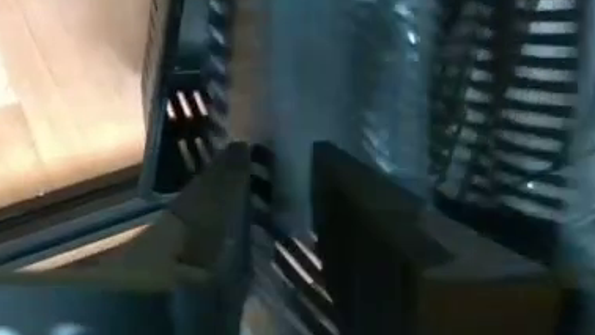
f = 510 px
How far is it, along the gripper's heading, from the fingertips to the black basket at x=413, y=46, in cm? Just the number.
6.1

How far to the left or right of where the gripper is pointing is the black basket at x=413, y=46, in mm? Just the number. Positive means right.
49

